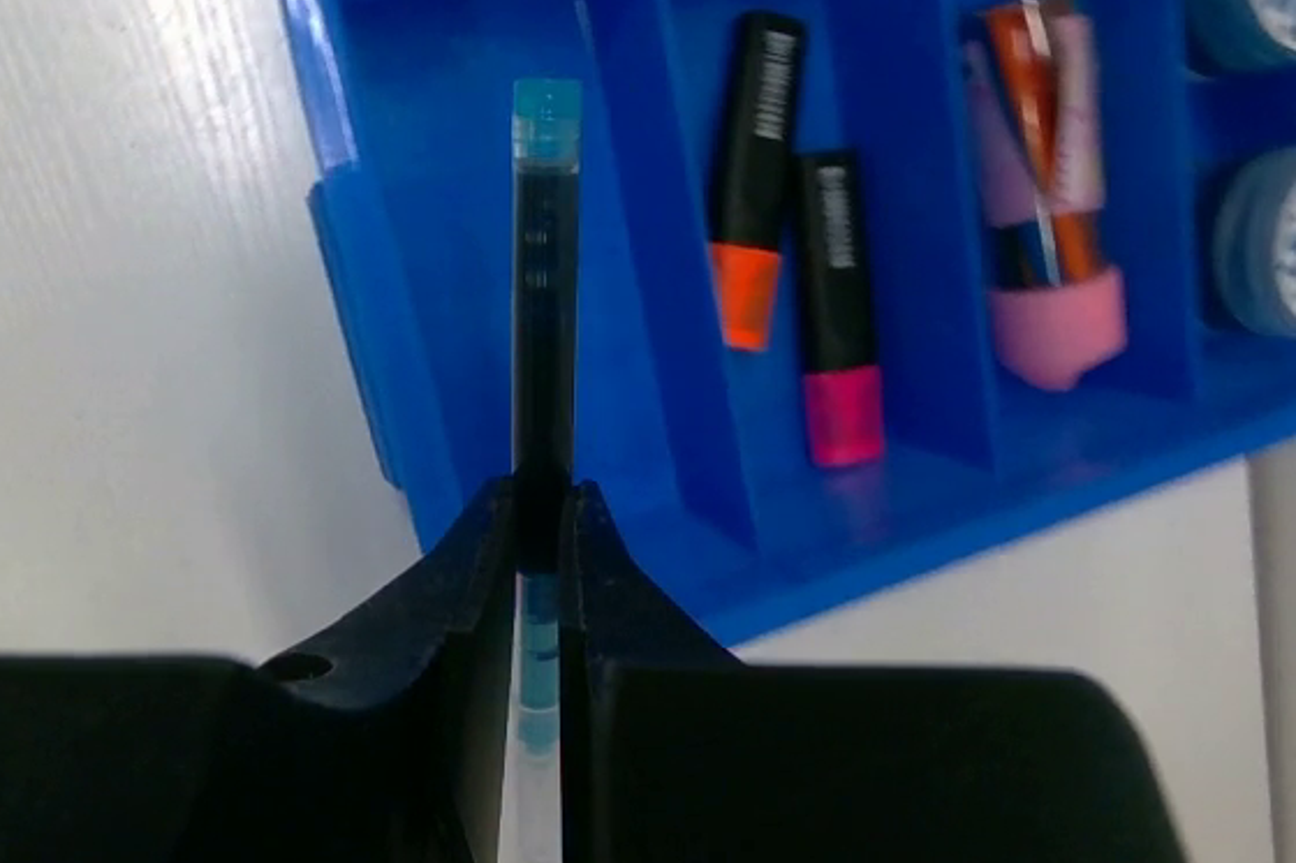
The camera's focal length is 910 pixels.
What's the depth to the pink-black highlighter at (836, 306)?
301 mm
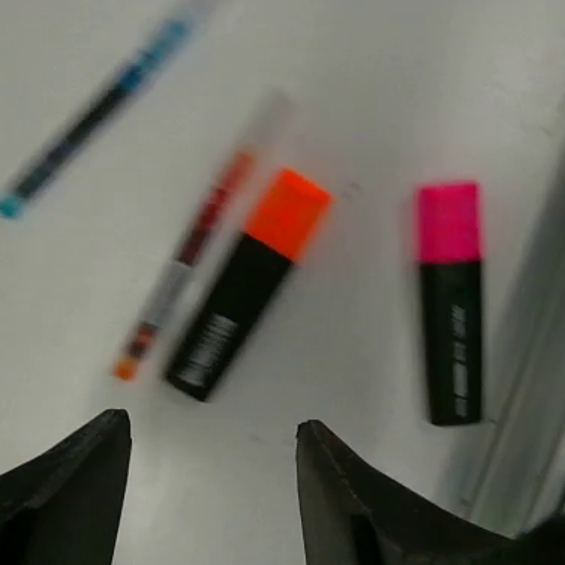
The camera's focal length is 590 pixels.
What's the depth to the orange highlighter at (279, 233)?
246 mm
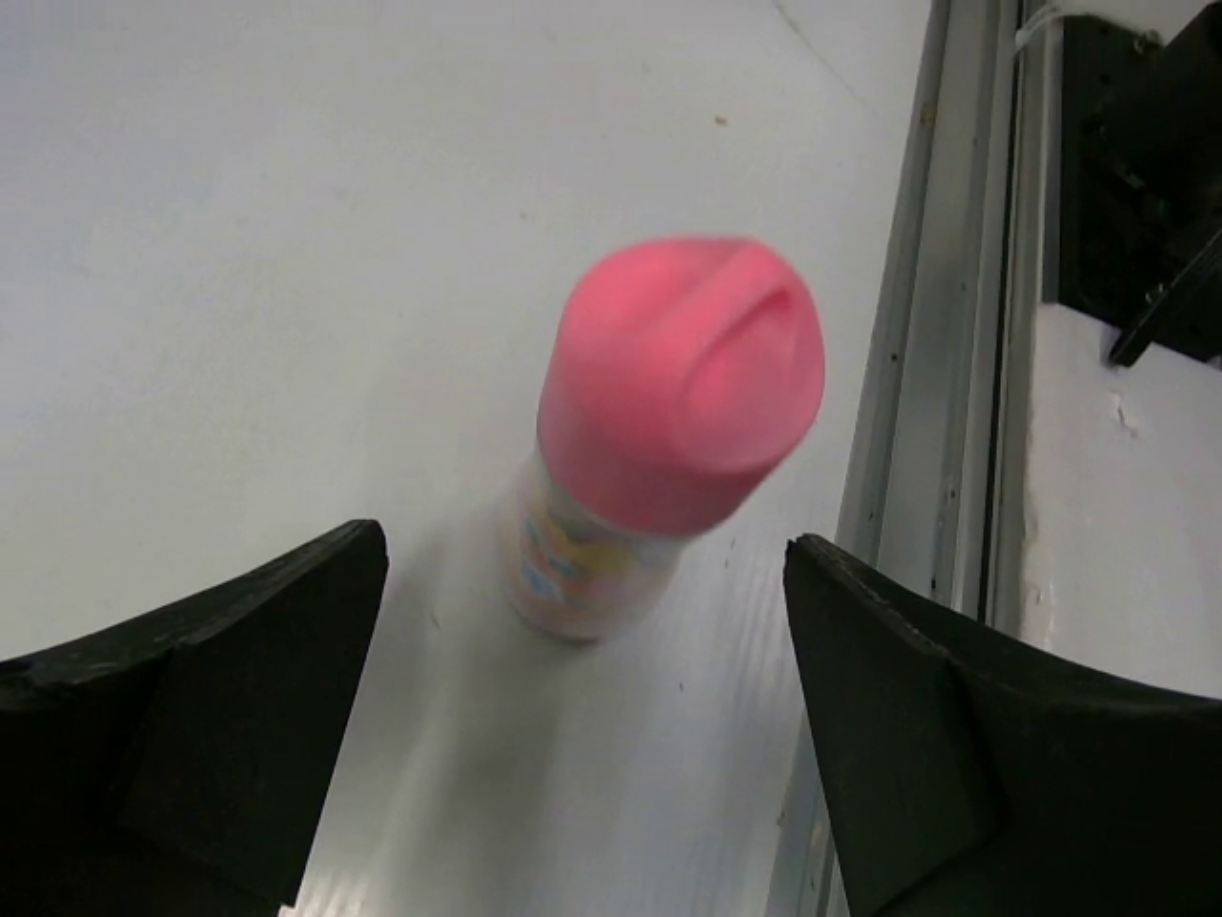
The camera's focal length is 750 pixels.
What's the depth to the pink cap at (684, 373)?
104 mm
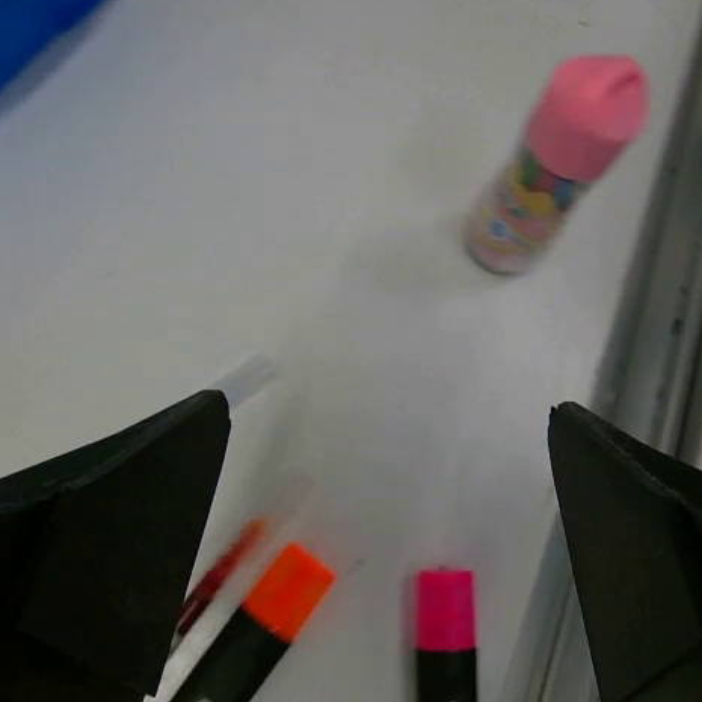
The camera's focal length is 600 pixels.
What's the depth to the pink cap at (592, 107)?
231 mm
